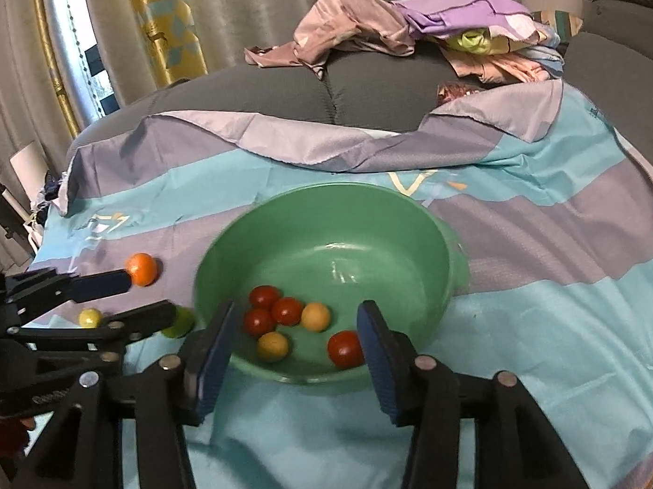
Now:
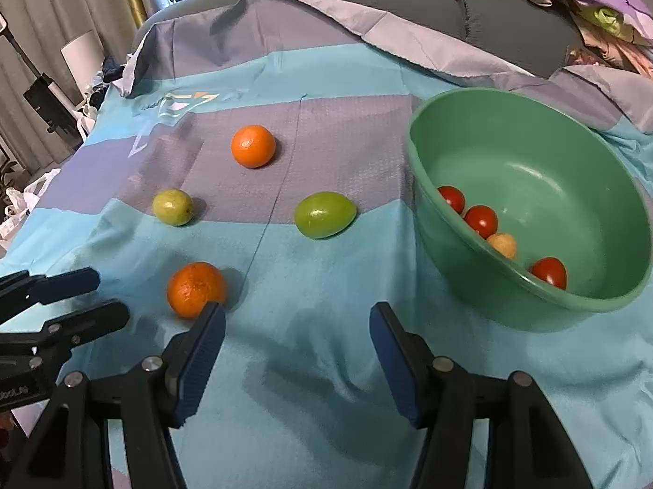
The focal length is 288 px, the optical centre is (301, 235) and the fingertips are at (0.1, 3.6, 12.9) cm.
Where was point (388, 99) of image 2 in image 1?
[235, 211]
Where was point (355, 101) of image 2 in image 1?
[212, 218]
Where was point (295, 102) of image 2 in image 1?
[170, 226]
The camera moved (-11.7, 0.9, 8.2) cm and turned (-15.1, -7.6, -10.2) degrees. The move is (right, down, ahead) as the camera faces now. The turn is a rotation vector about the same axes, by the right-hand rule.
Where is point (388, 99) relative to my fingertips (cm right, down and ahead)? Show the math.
In image 1: (235, 211)
Lens distortion: too large to triangulate
Depth ≈ 27.9 cm
Right of the camera ≈ 9.5 cm
Down from the camera ≈ -14.9 cm
From the fingertips = (right, down, depth) − fingertips = (9.5, -14.9, 27.9) − (0.1, 3.6, 12.9) = (9.4, -18.5, 15.0) cm
Between the fingers? no
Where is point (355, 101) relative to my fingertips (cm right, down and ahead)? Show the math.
In image 1: (212, 218)
Lens distortion: too large to triangulate
Depth ≈ 29.0 cm
Right of the camera ≈ 6.0 cm
Down from the camera ≈ -14.8 cm
From the fingertips = (right, down, depth) − fingertips = (6.0, -14.8, 29.0) − (0.1, 3.6, 12.9) = (5.9, -18.4, 16.1) cm
Between the fingers? no
